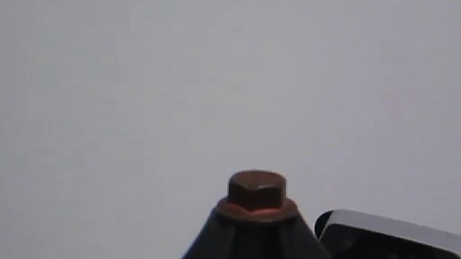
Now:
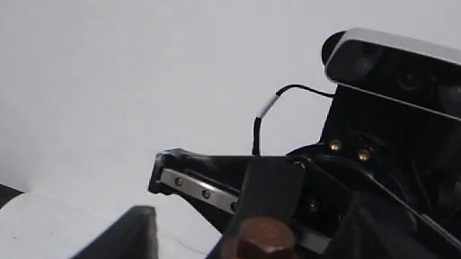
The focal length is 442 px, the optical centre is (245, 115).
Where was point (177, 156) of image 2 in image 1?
moved
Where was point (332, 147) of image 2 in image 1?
moved
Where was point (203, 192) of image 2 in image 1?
moved
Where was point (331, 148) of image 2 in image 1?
moved
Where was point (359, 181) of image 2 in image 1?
moved
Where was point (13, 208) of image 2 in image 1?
out of view
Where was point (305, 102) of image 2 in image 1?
hidden
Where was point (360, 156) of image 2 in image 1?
moved
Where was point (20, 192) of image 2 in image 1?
out of view
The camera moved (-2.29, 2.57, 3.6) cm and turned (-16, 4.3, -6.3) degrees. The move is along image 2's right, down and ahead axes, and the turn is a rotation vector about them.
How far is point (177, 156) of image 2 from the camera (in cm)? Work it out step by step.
Match in image 1: it moved, so can't triangulate
Estimated depth: about 20.7 cm
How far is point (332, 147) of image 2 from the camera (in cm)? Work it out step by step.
Match in image 1: it moved, so can't triangulate
Estimated depth: about 19.1 cm
